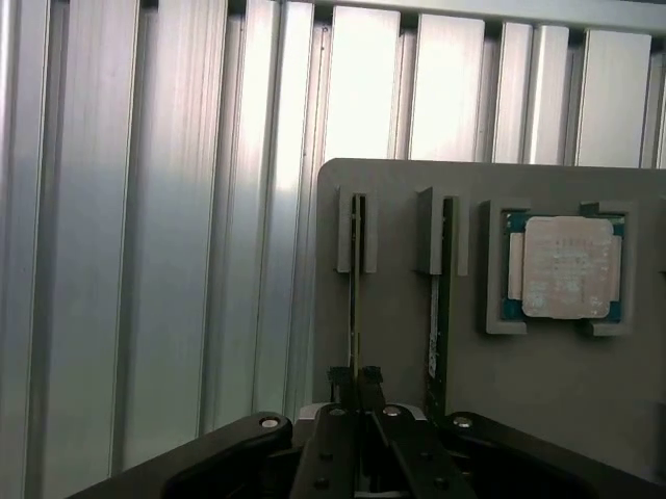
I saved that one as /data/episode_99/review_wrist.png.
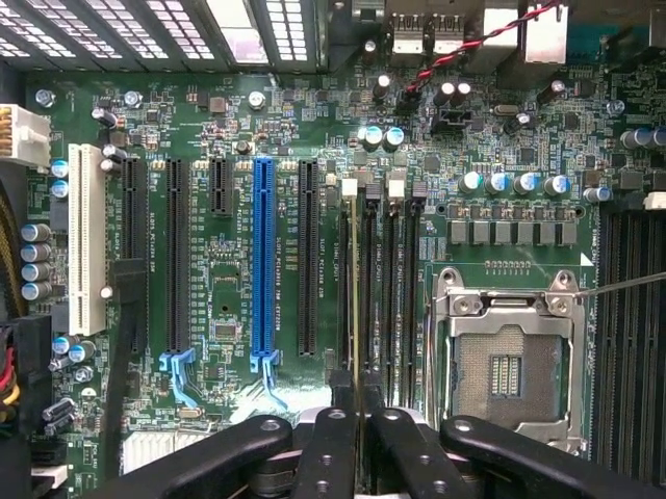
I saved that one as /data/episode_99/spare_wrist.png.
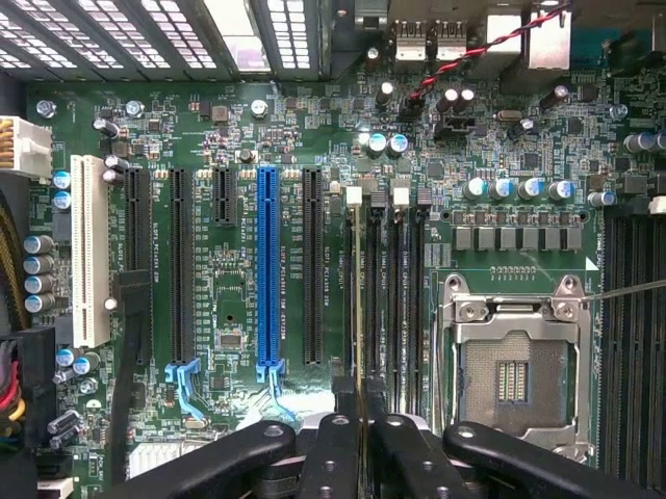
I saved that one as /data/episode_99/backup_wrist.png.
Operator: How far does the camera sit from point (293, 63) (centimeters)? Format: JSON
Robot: {"estimate_cm": 17.6}
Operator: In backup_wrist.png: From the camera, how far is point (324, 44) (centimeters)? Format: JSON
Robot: {"estimate_cm": 16.2}
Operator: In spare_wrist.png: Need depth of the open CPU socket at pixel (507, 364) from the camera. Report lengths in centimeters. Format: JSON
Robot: {"estimate_cm": 19.6}
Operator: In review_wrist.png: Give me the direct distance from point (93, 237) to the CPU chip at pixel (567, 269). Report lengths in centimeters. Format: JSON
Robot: {"estimate_cm": 21.0}
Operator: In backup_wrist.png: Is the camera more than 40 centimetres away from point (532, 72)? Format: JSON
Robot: {"estimate": false}
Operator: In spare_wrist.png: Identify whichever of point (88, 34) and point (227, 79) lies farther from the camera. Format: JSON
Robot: {"estimate": "point (227, 79)"}
